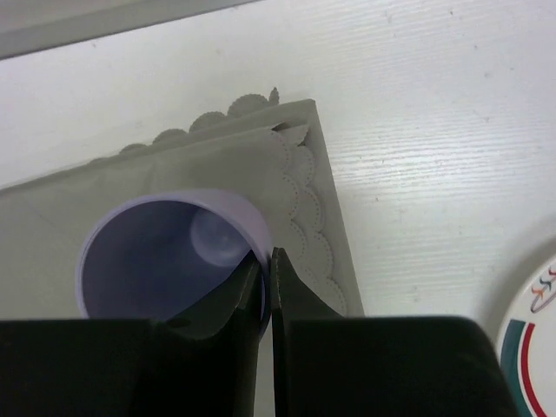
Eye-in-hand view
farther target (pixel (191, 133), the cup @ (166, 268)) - Pixel (191, 133).
